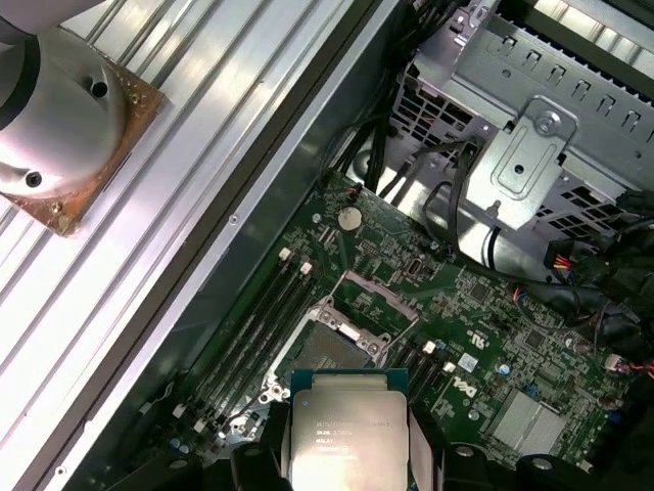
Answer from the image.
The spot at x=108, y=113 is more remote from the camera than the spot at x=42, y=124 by 4.9 cm.
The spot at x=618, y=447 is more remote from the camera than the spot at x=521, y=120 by 4.4 cm.
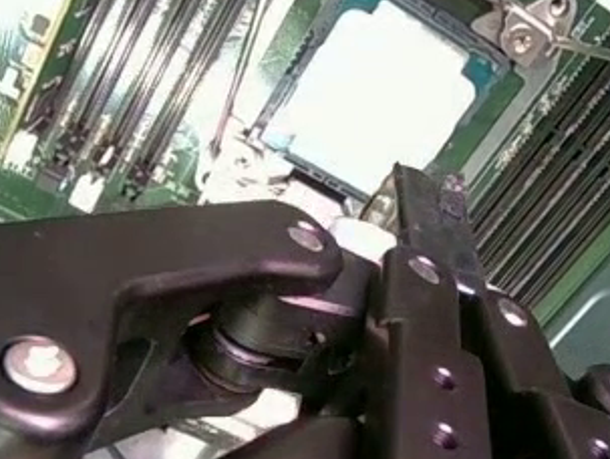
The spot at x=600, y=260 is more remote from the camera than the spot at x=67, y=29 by 5.0 cm.
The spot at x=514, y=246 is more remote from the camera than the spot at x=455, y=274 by 11.6 cm.
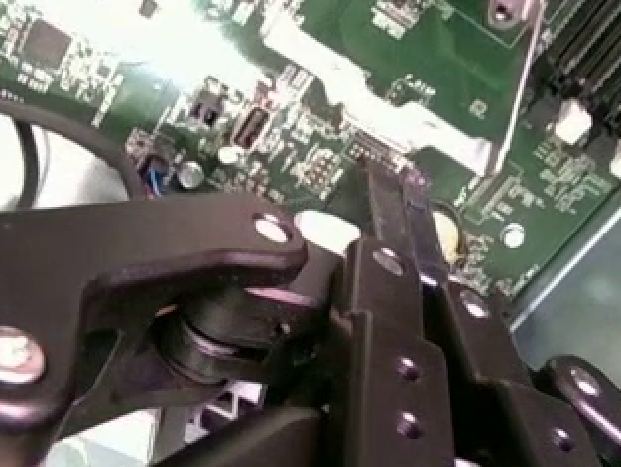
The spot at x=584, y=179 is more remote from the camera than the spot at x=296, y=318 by 12.4 cm.
